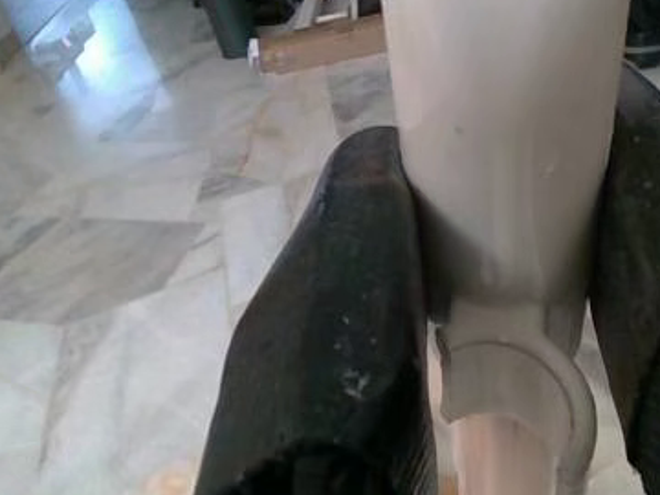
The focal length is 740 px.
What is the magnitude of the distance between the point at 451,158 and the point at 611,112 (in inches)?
0.65

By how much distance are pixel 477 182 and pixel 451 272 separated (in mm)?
13

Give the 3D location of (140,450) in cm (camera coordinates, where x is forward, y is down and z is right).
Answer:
(113.1, 28.4, -26.4)

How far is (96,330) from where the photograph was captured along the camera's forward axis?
54.05 inches

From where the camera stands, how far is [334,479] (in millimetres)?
90

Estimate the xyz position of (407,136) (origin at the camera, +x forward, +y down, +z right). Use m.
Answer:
(0.075, -0.011, 0.008)

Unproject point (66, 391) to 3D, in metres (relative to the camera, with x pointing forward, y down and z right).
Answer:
(1.274, 0.225, -0.413)

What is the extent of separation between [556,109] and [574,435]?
4.1 centimetres

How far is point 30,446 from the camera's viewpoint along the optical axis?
1.207 metres

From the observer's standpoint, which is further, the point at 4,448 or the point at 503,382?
the point at 4,448

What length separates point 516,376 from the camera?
0.266 feet

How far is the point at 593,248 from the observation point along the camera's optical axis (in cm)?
7.6

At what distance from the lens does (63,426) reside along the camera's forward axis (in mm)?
1215

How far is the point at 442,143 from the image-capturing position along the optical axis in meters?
0.070

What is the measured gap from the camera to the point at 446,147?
70 millimetres

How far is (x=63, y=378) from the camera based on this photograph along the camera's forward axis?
1301 millimetres

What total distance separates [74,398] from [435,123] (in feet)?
4.186

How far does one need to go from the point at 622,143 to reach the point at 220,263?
1359 mm

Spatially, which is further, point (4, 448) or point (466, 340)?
point (4, 448)
